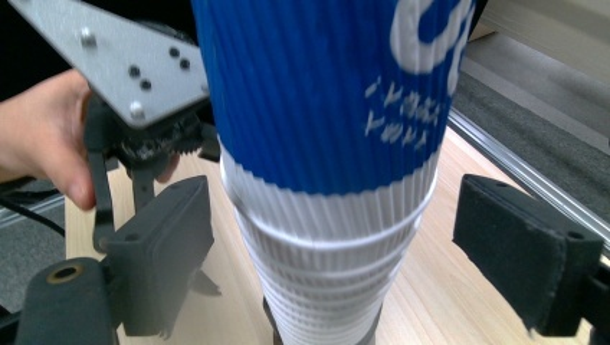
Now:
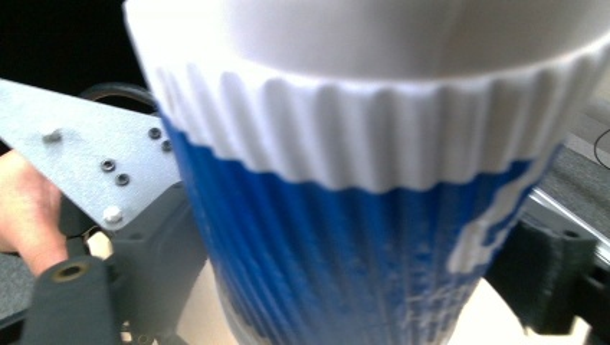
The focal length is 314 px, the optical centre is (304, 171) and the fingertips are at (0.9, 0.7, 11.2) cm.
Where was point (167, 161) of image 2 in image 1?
[184, 77]
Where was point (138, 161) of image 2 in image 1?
[160, 73]
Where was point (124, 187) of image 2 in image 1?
[147, 92]
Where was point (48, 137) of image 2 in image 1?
[85, 39]
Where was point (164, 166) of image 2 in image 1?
[181, 80]
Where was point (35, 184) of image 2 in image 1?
[59, 113]
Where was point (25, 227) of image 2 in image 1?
[49, 148]
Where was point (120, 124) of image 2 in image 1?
[145, 39]
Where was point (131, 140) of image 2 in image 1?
[154, 54]
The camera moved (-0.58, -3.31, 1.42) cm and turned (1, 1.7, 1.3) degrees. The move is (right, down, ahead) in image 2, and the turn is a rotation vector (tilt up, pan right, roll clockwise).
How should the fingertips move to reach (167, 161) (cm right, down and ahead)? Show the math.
Match in image 1: (184, 77)
Lens distortion: small
Without the rotation = (184, 77) rotated by (-1, -1.7, -1.3) degrees = (172, 85)
Parallax in y = 85 - 161 = -76 px
Pixels from centre = 85 - 171 = -86 px
Depth = (focal length · move down - pixels from centre · move ahead) / parallax = (314 · (-3.31) - (-86) · 1.42) / (-76) = (-1039.34 - (-122.12)) / (-76) = -917.22 / (-76) = 12.1 cm
Right of the camera = (x - centre x) · depth / focal length = (167 - 304) · 12.1 / 314 = -5.3 cm
Down from the camera = (y - centre y) · depth / focal length = (161 - 171) · 12.1 / 314 = -0.4 cm
From the fingertips = (right, down, depth) - fingertips = (-5.3, -0.4, 12.1) - (0.9, 0.7, 11.2) = (-6.2, -1.1, 0.9) cm
Would the fingertips close on that exact spot? no
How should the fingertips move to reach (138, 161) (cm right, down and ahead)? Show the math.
Match in image 1: (160, 73)
Lens distortion: small
Without the rotation = (160, 73) rotated by (-1, -1.7, -1.3) degrees = (147, 81)
Parallax in y = 81 - 161 = -80 px
Pixels from centre = 81 - 171 = -90 px
Depth = (focal length · move down - pixels from centre · move ahead) / parallax = (314 · (-3.31) - (-90) · 1.42) / (-80) = (-1039.34 - (-127.8)) / (-80) = -911.54 / (-80) = 11.4 cm
Right of the camera = (x - centre x) · depth / focal length = (138 - 304) · 11.4 / 314 = -6.0 cm
Down from the camera = (y - centre y) · depth / focal length = (161 - 171) · 11.4 / 314 = -0.4 cm
From the fingertips = (right, down, depth) - fingertips = (-6.0, -0.4, 11.4) - (0.9, 0.7, 11.2) = (-6.9, -1.1, 0.2) cm
Would the fingertips close on that exact spot? no
